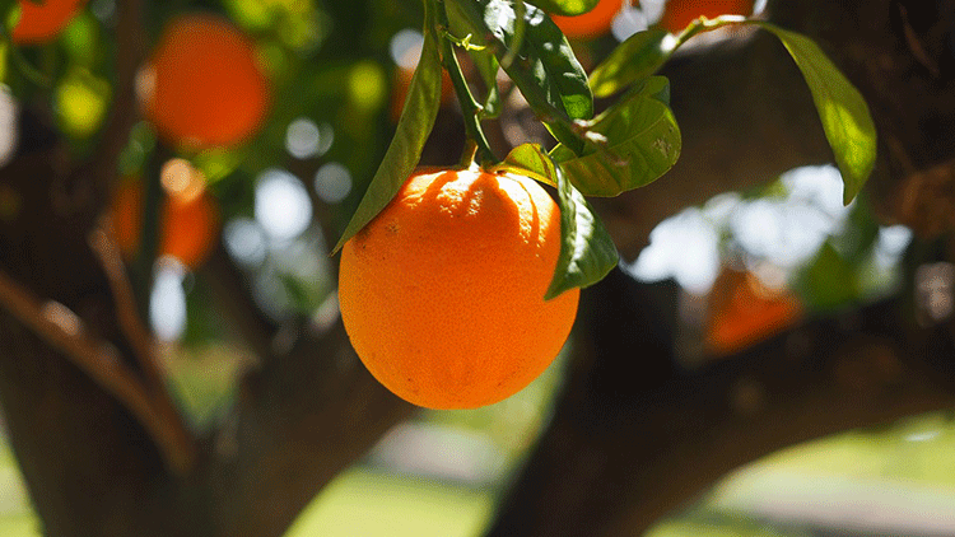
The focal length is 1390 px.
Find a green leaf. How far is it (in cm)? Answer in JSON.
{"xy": [835, 110], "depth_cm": 43.3}
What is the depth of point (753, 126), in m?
0.61
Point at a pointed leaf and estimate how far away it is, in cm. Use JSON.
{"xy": [404, 135], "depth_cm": 41.5}
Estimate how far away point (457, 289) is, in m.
0.42
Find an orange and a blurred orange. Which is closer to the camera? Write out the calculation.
Orange: pixel (456, 289), depth ~ 42.3 cm
Blurred orange: pixel (204, 83), depth ~ 81.4 cm
Depths: 42.3 < 81.4
Answer: orange
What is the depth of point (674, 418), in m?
0.78
